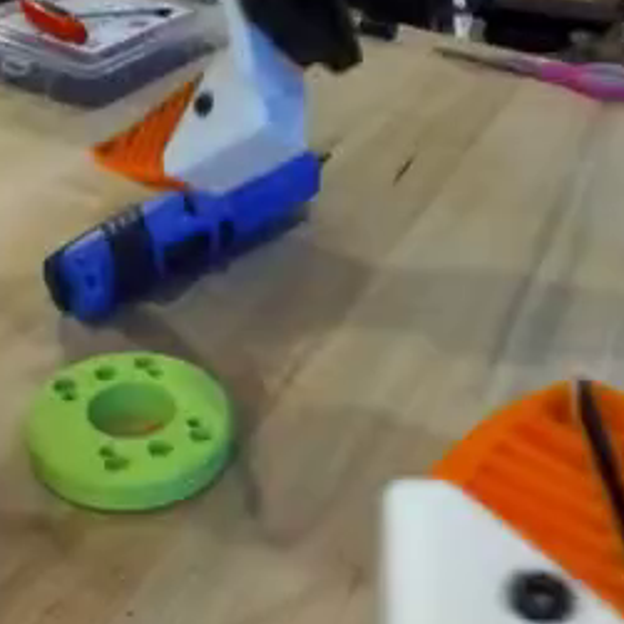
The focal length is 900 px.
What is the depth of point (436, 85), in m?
0.819
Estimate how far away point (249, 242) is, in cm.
55.8
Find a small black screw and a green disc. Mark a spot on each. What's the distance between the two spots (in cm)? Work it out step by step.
Small black screw: at (538, 592), depth ≈ 11.5 cm
Green disc: at (128, 423), depth ≈ 41.0 cm
Difference in the image plane ≈ 12.6 cm
Depth difference = 41.0 - 11.5 = 29.5 cm
Straight-line distance = √(difference in the image plane² + depth difference²) = √(12.6² + 29.5²) = 32.1 cm
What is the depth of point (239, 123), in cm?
35.9
